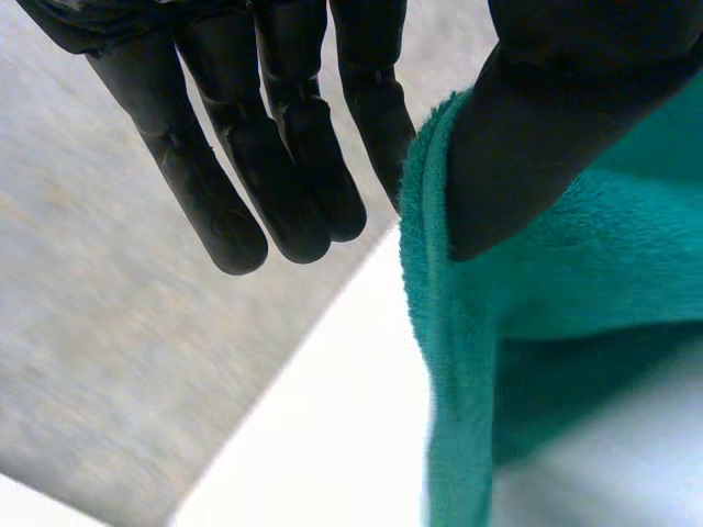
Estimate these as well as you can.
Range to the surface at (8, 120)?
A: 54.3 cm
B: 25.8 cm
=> A
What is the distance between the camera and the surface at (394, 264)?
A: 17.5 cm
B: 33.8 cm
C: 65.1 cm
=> C
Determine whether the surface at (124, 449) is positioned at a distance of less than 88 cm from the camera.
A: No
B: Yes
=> B
